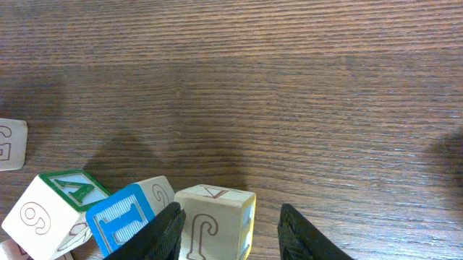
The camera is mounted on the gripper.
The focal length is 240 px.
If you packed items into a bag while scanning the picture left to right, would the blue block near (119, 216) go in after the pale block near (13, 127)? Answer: yes
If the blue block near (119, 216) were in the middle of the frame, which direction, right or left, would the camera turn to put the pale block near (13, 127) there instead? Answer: left
